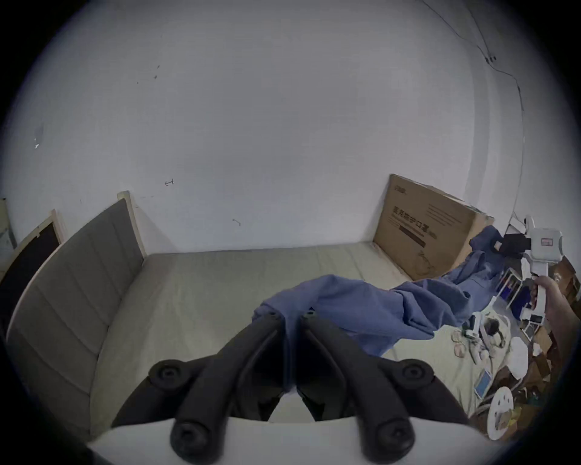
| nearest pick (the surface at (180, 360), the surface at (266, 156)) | surface at (180, 360) |
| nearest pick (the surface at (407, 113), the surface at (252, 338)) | surface at (252, 338) |
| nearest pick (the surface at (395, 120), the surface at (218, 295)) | surface at (218, 295) |
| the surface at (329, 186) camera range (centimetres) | 88.3 |
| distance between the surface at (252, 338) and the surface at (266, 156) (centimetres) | 78.4 |
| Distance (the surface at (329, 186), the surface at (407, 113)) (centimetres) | 73.7 |
